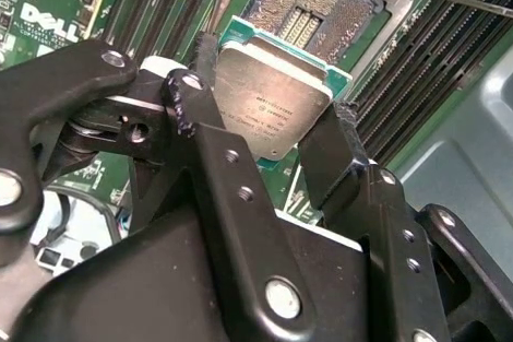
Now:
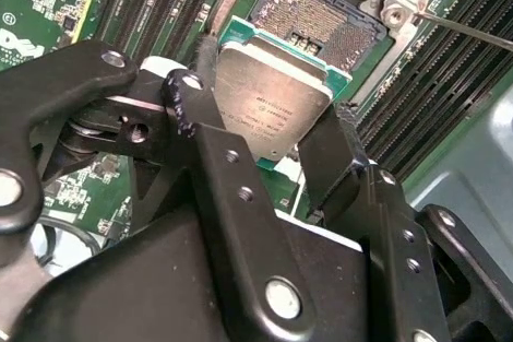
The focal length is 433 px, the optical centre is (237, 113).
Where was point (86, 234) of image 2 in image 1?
[100, 202]
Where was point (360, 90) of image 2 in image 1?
[359, 61]
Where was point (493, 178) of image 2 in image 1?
[484, 143]
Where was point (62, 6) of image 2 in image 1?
out of view
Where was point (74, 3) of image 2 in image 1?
out of view
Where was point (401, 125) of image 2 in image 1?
[397, 95]
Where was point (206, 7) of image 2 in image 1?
out of view
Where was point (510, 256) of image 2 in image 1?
[498, 210]
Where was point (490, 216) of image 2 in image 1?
[480, 177]
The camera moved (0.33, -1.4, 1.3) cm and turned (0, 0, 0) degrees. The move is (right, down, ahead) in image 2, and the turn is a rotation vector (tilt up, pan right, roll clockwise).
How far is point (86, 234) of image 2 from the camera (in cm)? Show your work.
Same point in image 1: (100, 202)
Lens distortion: small
With the camera's turn undone = (100, 202) rotated by (0, 0, 0) degrees = (100, 202)
Disparity in y = 202 - 234 = -32 px
Pixels from centre = 202 - 113 = 89 px
Depth = (focal length * move down - pixels from centre * move ahead) / disparity = (433 * (-1.4) - 89 * 1.3) / (-32) = (-606.2 - 115.7) / (-32) = -721.9 / (-32) = 22.6 cm
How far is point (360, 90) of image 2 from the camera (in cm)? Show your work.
Same point in image 1: (359, 61)
Lens distortion: small
With the camera's turn undone = (359, 61) rotated by (0, 0, 0) degrees = (359, 61)
Disparity in y = 61 - 90 = -29 px
Pixels from centre = 61 - 113 = -52 px
Depth = (focal length * move down - pixels from centre * move ahead) / disparity = (433 * (-1.4) - (-52) * 1.3) / (-29) = (-606.2 - (-67.6)) / (-29) = -538.6 / (-29) = 18.6 cm
